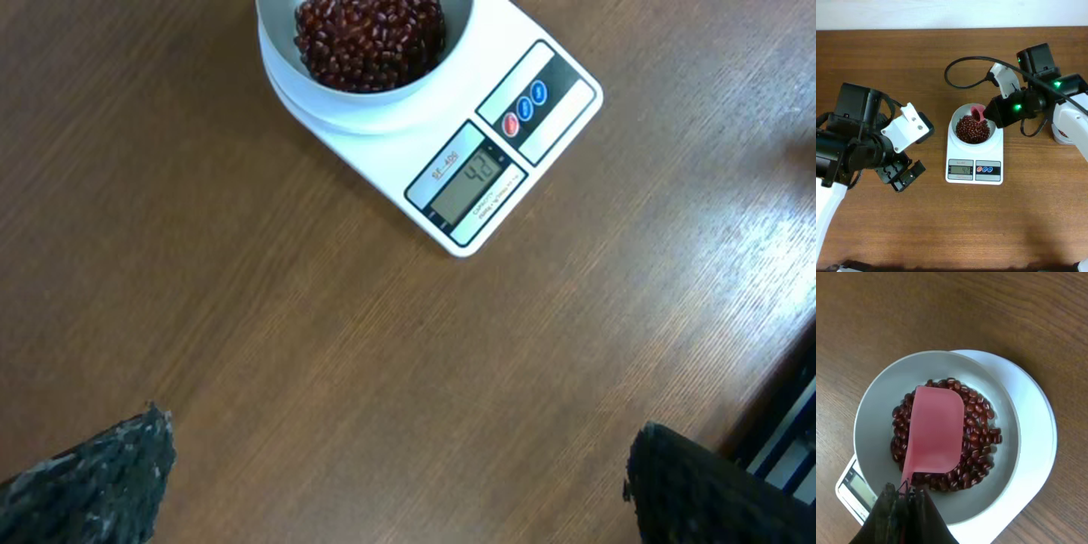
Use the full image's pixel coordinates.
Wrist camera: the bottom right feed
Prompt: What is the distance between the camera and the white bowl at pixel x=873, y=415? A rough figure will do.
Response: 8 inches.

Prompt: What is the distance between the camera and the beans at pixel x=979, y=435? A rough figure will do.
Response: 8 inches.

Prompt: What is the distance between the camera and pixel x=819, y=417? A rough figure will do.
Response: 12 inches.

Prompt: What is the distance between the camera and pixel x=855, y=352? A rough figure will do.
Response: 11 inches.

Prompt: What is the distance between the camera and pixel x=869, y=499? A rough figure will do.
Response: 10 inches.

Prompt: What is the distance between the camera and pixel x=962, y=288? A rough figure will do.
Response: 10 inches.

